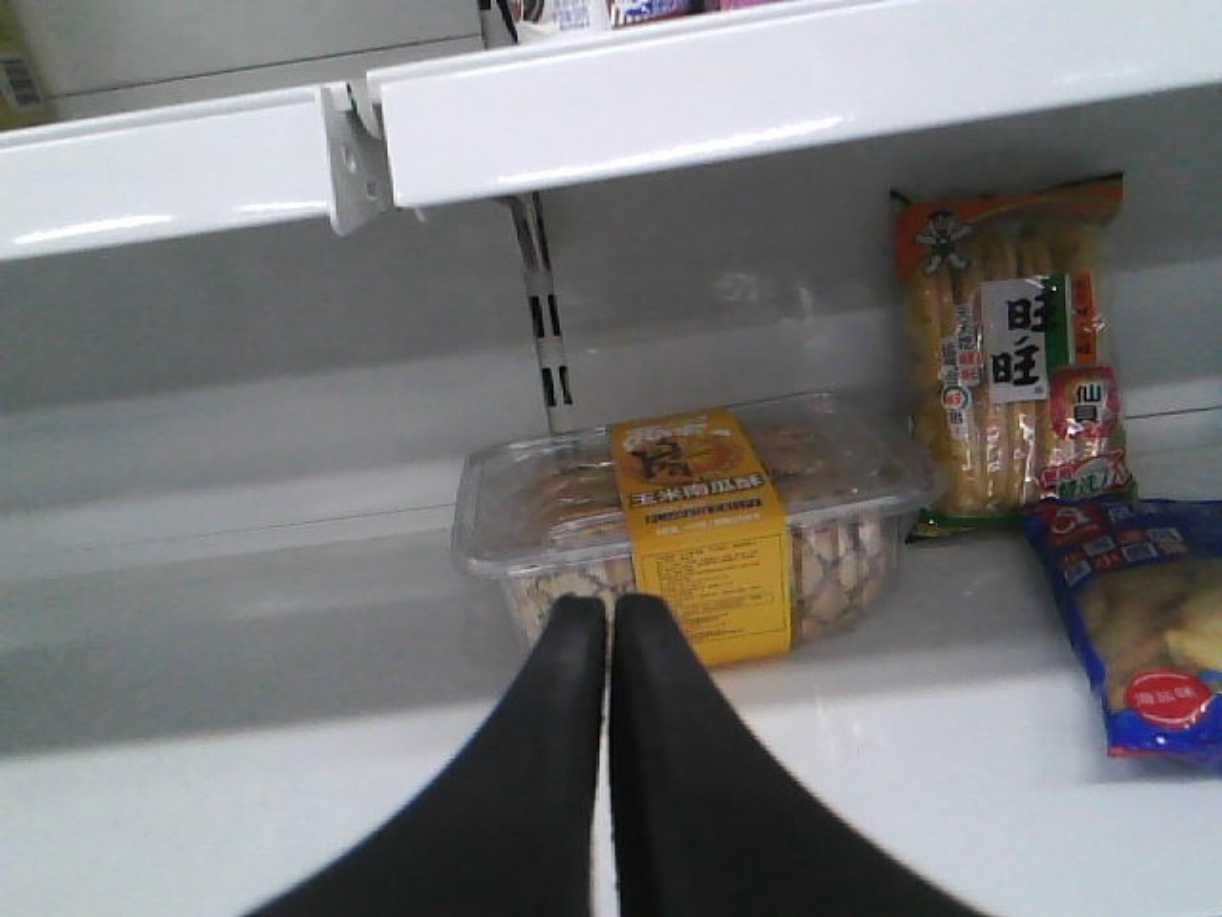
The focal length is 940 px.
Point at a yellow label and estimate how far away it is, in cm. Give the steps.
Location: (697, 526)
Edge pixels: (632, 552), (786, 522)
Apparent size = sqrt((786 - 632)^2 + (552 - 522)^2) = 157 px
True size ≈ 7.1 cm
Depth = focal length * true size / apparent size = 940 * 7.1 / 157 = 42.5 cm
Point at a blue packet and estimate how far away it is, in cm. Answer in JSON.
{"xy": [1144, 633], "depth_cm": 40.5}
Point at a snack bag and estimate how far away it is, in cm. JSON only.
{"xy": [1011, 352], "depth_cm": 54.0}
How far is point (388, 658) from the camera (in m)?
0.530
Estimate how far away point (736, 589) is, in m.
0.444
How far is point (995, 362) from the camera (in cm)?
54.1
